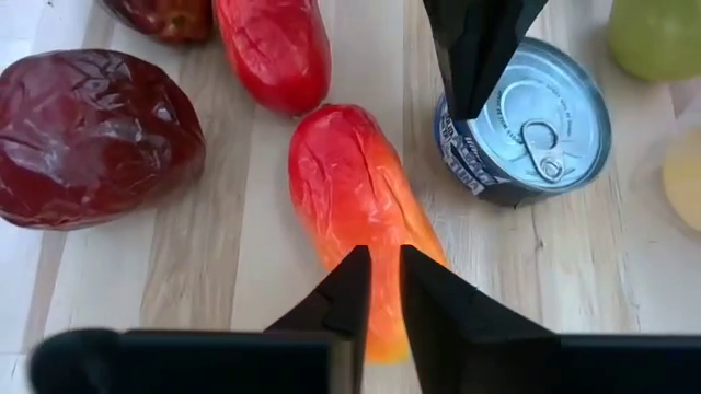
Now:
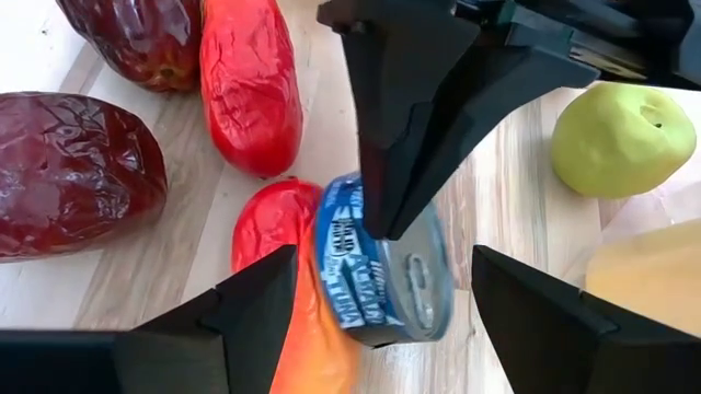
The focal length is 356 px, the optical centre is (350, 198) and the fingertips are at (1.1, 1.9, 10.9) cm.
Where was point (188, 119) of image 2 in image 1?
[210, 71]
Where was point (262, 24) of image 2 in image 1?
out of view
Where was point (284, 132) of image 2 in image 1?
[314, 60]
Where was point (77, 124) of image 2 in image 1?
[103, 76]
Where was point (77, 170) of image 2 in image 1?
[114, 123]
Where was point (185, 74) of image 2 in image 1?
[198, 19]
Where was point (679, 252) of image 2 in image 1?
out of view
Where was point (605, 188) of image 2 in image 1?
[680, 66]
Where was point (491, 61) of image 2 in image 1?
out of view
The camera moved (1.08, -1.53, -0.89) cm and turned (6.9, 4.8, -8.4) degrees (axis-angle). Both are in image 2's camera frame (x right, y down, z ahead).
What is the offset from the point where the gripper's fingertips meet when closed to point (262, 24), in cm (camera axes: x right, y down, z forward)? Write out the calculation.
Match in image 1: out of view, so can't triangulate
Depth ≈ 19.0 cm
Right of the camera ≈ -4.8 cm
Down from the camera ≈ -9.4 cm
From the fingertips = (right, down, depth) − fingertips = (-4.8, -9.4, 19.0) − (1.1, 1.9, 10.9) = (-5.9, -11.3, 8.1) cm
Would closing now pinch that exact spot? no
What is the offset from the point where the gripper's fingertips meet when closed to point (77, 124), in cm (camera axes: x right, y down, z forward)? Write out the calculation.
Match in image 1: (103, 76)
Lens distortion: small
Without the rotation = (103, 76) rotated by (-6.9, -4.8, 8.4) degrees = (86, 79)
Parallax in y = 79 − 124 = -45 px
Pixels from centre = 79 − 198 = -119 px
Depth = (focal length × move down − pixels from centre × move ahead) / parallax = (356 × (-1.53) − (-119) × (-0.89)) / (-45) = (-544.68 − 105.91) / (-45) = -650.59 / (-45) = 14.5 cm
Right of the camera ≈ -11.3 cm
Down from the camera ≈ -3.1 cm
From the fingertips = (right, down, depth) − fingertips = (-11.3, -3.1, 14.5) − (1.1, 1.9, 10.9) = (-12.4, -5.0, 3.6) cm
Would closing now pinch that exact spot? no
